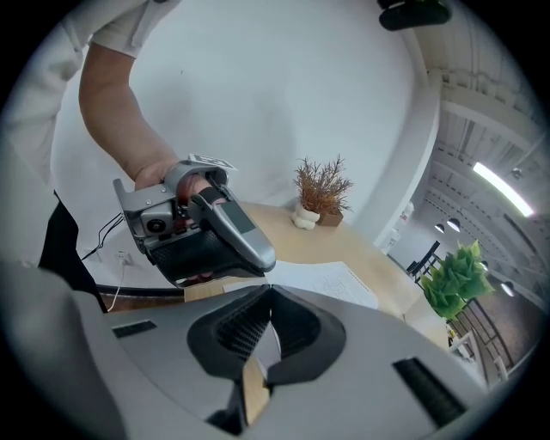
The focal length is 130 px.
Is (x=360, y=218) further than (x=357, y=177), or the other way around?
(x=360, y=218)

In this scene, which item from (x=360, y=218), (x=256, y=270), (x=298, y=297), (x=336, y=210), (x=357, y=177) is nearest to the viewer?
(x=298, y=297)

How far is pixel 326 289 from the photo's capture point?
0.27 m

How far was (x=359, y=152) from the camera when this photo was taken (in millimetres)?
691

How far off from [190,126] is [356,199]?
1.18 metres

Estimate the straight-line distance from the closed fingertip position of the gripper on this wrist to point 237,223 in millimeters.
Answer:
57

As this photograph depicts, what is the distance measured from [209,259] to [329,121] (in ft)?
2.34

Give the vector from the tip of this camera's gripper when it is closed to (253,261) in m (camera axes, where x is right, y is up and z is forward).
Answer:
(-0.009, 0.019, 0.002)

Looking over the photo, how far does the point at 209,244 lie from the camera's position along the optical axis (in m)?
0.13

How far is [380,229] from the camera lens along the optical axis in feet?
3.52

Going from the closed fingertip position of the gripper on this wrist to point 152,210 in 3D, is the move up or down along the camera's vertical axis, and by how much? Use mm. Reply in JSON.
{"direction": "up", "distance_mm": 63}

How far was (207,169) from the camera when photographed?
13.0 cm

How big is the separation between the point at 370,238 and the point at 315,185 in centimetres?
113.8

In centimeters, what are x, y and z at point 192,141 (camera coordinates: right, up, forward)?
(-25.9, 25.9, 34.1)

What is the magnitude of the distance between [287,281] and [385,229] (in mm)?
1458

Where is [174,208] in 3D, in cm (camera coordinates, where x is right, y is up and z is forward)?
(-9.8, 1.3, 11.2)

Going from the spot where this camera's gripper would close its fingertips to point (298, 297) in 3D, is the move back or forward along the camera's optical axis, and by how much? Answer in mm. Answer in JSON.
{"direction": "back", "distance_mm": 21}

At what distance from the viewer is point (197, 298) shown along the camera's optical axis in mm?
160

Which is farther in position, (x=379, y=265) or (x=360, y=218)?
(x=360, y=218)

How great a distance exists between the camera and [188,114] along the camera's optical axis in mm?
288

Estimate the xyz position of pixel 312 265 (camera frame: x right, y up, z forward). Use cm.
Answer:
(10.7, -11.8, 33.2)

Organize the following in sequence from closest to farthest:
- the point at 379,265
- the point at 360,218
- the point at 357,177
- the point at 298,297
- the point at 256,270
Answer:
the point at 298,297
the point at 256,270
the point at 379,265
the point at 357,177
the point at 360,218

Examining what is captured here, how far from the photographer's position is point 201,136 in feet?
1.13

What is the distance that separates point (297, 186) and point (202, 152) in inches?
17.97

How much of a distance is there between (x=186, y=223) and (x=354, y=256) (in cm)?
57.1

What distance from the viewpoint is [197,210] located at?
122 millimetres

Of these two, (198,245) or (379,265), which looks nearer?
(198,245)
